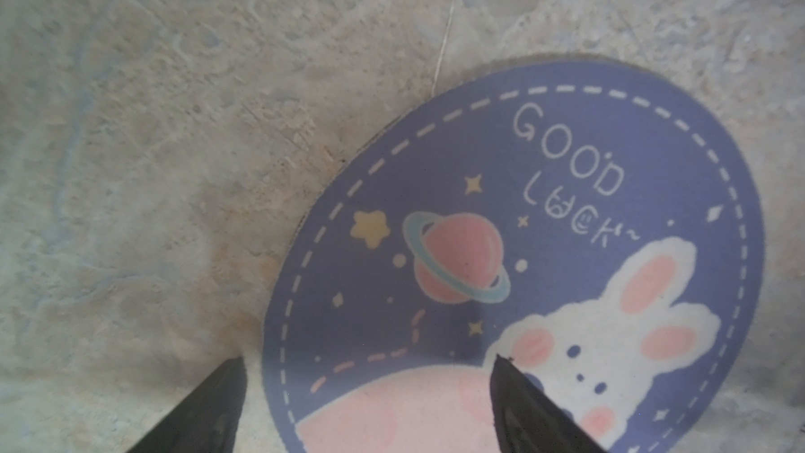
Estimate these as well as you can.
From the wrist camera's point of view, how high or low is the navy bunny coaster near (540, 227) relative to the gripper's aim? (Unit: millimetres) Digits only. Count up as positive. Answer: 38
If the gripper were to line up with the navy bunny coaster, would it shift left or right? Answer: right
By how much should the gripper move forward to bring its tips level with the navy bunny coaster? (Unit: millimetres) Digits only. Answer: 14
